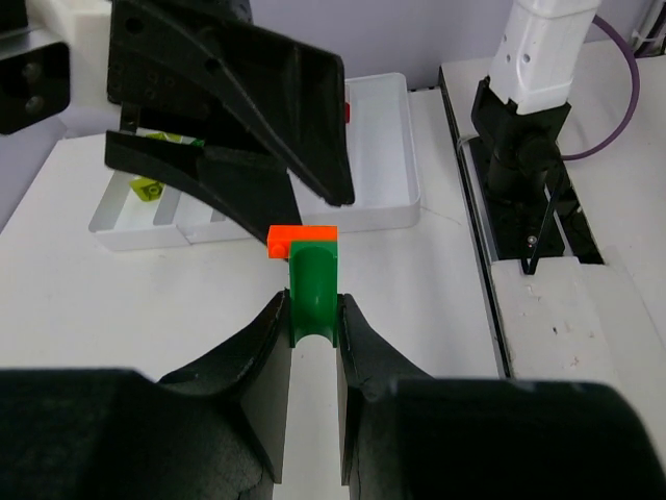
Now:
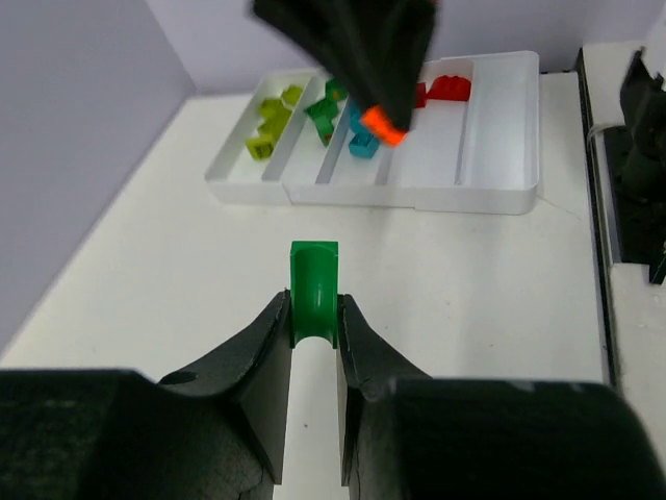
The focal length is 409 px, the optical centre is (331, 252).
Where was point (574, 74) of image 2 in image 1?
[438, 90]
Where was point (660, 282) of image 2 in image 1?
[532, 273]
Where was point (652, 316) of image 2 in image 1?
[528, 303]
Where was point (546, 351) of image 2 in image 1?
[449, 352]
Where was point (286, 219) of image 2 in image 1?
[186, 261]
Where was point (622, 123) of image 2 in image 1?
[481, 136]
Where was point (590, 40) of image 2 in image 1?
[447, 59]
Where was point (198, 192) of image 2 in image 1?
[84, 244]
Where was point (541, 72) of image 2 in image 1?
[410, 90]
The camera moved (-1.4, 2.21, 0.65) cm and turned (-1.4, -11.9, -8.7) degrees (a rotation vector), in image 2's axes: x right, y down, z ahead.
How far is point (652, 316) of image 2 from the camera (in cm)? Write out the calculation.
Same point in image 1: (528, 303)
Lens distortion: small
Corrected for the turn = (528, 303) rotated by (1.4, 11.9, 8.7) degrees = (633, 339)
Parallax in y = 339 - 316 = 23 px
Pixels from centre = 339 - 252 = 87 px
Depth = (focal length * move down - pixels from centre * move ahead) / parallax = (409 * 2.21 - 87 * 0.65) / 23 = (903.89 - 56.55) / 23 = 847.34 / 23 = 36.8 cm
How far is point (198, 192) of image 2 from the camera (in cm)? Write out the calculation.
Same point in image 1: (84, 244)
Lens distortion: small
Corrected for the turn = (84, 244) rotated by (1.4, 11.9, 8.7) degrees = (192, 207)
Parallax in y = 207 - 192 = 15 px
Pixels from centre = 207 - 252 = -45 px
Depth = (focal length * move down - pixels from centre * move ahead) / parallax = (409 * 2.21 - (-45) * 0.65) / 15 = (903.89 - (-29.25)) / 15 = 933.14 / 15 = 62.2 cm
